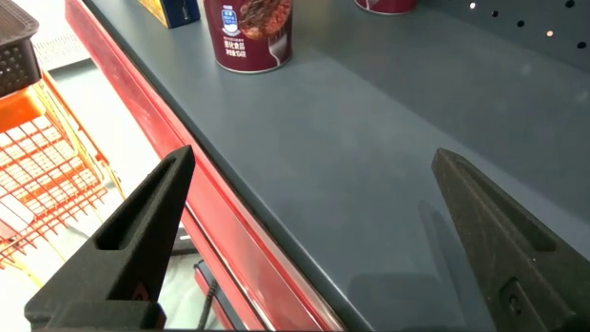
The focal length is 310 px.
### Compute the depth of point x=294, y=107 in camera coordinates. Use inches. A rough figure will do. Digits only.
9

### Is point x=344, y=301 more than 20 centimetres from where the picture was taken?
Nope

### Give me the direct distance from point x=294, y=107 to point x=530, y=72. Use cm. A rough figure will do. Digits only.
21

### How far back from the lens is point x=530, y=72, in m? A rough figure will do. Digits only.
0.27

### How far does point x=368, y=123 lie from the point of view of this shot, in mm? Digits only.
222

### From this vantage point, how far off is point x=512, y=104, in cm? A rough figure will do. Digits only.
24

